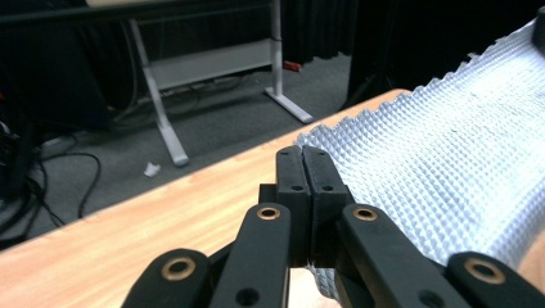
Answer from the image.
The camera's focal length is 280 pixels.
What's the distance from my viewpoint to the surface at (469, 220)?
5.2in
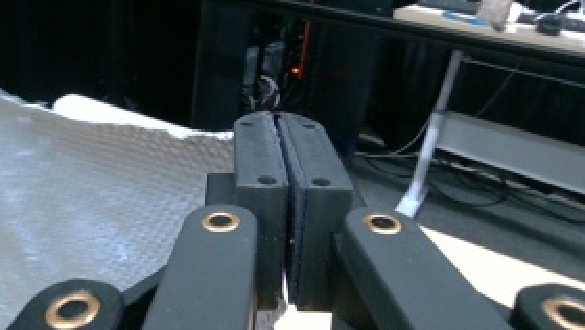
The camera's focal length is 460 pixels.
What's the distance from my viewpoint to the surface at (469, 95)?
71.9in
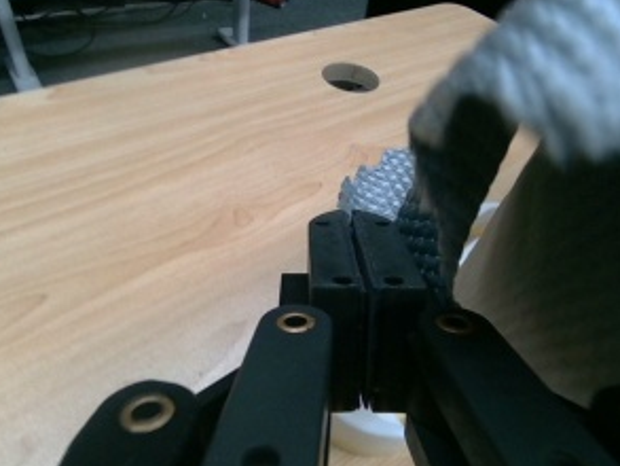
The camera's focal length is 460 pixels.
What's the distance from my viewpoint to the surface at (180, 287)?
8.8in
